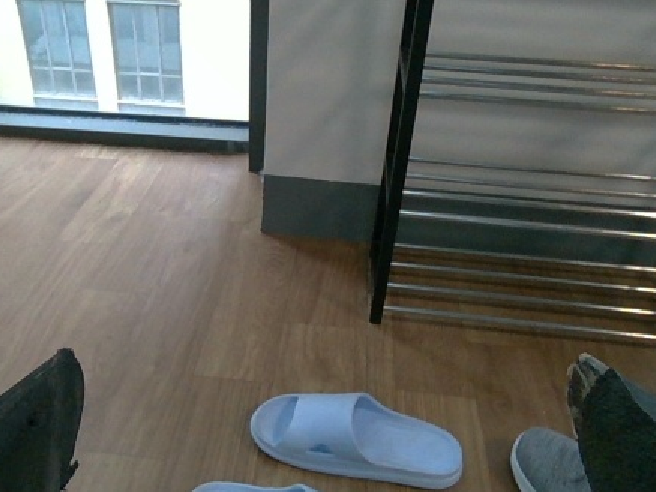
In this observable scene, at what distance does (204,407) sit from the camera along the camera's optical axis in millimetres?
709

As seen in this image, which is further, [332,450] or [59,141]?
[59,141]

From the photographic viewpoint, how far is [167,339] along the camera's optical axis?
0.80m

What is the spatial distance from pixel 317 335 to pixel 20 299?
0.45 metres

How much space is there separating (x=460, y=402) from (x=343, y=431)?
0.604 feet

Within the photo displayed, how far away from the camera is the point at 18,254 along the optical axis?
945 millimetres

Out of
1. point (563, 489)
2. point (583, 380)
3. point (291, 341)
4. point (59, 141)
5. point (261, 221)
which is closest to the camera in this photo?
point (583, 380)

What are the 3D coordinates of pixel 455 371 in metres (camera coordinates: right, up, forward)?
(0.162, -0.161, 0.791)

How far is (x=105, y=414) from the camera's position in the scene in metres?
0.69

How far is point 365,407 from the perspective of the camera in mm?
676

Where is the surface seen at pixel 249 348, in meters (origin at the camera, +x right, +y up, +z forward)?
(-0.105, -0.137, 0.796)

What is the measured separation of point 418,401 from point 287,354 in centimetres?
17.5

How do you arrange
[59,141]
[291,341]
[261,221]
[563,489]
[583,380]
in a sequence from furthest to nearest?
[59,141], [261,221], [291,341], [563,489], [583,380]

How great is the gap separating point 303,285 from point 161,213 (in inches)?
13.00

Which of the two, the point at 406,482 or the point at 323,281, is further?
the point at 323,281

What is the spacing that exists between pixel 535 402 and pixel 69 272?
0.70 meters

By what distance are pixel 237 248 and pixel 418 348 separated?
1.150ft

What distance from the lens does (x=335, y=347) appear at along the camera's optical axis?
809mm

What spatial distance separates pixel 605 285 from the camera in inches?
38.85

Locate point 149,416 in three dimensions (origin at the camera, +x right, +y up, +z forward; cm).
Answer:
(-21.1, -20.1, 68.9)

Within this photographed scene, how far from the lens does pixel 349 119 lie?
90.4 cm

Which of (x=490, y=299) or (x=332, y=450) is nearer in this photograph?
(x=332, y=450)

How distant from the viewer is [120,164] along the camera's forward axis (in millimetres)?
1231
